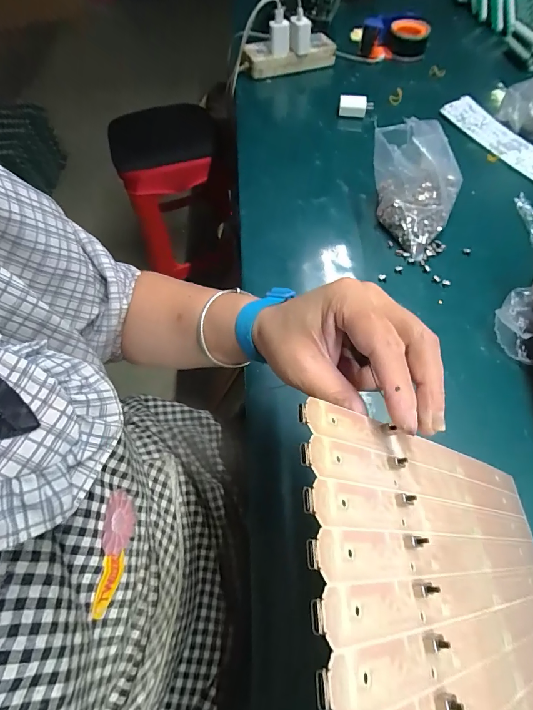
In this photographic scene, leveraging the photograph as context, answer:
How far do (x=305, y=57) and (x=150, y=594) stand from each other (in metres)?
0.996

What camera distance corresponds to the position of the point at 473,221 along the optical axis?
49.7 cm

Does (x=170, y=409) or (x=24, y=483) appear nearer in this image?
(x=24, y=483)

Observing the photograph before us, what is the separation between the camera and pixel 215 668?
36.0 centimetres

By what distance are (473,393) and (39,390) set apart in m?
0.384

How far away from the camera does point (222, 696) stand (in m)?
0.363

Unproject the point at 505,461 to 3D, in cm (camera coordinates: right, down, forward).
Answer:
(23.2, 10.2, 34.1)

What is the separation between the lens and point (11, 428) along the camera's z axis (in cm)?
15.8

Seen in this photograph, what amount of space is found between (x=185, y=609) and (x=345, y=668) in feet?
0.942

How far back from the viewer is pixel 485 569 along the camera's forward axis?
20.8cm

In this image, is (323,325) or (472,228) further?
(472,228)

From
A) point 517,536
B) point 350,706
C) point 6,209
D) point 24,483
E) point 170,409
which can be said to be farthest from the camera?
point 170,409

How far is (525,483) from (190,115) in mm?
1289

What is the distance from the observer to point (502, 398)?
14.65 inches

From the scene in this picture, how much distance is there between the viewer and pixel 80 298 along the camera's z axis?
268 mm

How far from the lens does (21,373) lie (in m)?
0.168

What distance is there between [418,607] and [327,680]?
2.35 inches

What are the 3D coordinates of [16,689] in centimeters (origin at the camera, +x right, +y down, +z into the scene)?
(-11.3, 15.2, 18.5)

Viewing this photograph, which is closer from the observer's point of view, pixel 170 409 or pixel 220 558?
pixel 220 558

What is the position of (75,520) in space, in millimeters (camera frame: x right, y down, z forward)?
(-114, 99, 236)

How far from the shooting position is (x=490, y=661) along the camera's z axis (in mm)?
175

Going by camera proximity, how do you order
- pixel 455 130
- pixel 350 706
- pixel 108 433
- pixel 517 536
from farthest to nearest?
pixel 455 130 > pixel 517 536 > pixel 108 433 > pixel 350 706
